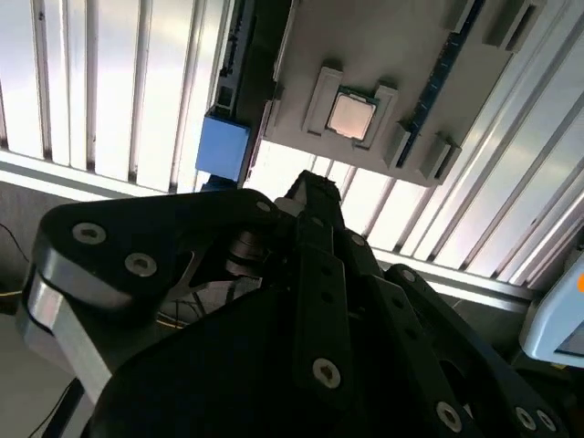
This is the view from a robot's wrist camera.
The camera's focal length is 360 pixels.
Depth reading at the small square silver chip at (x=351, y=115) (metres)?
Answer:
0.295
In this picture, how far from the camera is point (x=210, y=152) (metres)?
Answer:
0.165
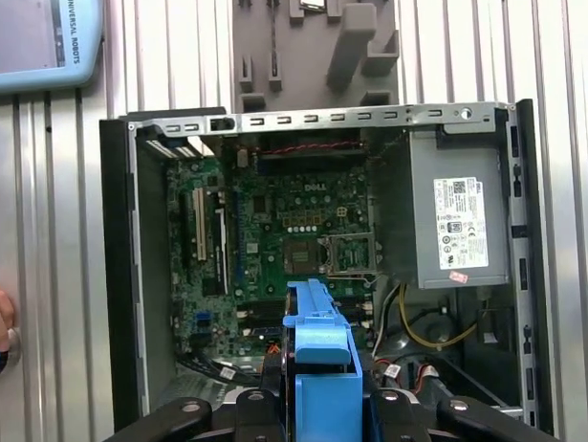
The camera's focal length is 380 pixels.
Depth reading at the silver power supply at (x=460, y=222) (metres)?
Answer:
0.326
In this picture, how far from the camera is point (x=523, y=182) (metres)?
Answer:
0.318
